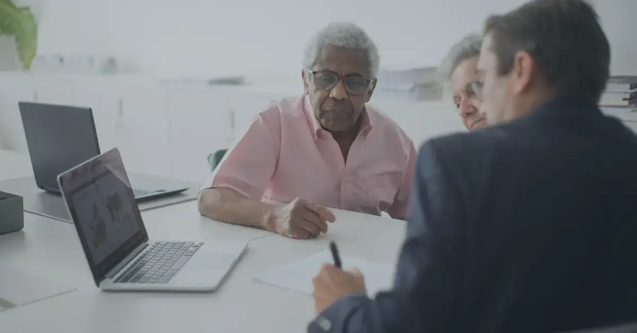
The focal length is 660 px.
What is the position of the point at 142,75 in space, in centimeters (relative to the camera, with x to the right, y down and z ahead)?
(-124, -65, 463)

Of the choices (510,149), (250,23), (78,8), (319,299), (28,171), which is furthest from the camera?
(78,8)

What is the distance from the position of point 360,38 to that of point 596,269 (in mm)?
1394

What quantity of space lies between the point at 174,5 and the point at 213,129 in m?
1.12

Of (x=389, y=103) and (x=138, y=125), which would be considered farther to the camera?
(x=138, y=125)

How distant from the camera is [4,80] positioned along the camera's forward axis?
493 cm

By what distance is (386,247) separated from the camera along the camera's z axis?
1653 millimetres

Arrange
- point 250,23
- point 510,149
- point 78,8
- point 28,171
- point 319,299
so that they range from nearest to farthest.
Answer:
point 510,149 < point 319,299 < point 28,171 < point 250,23 < point 78,8

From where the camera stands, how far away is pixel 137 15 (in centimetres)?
462

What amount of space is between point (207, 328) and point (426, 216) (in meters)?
0.54

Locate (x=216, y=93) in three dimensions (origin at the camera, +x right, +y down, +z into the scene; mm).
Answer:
(-575, -413, 3711)

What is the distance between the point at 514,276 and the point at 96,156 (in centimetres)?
104

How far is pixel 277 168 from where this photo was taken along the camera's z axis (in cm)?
217

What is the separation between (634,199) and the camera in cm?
85

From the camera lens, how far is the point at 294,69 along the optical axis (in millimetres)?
3855

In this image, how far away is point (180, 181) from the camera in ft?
7.91

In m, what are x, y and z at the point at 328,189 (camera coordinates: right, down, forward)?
(0.03, 0.07, 2.18)

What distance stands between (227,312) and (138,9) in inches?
150

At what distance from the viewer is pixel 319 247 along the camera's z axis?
166 centimetres

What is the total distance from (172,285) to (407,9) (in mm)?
2361

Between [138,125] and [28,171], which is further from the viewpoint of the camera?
[138,125]

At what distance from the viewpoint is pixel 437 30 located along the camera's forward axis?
10.7 feet

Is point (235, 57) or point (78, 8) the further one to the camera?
point (78, 8)
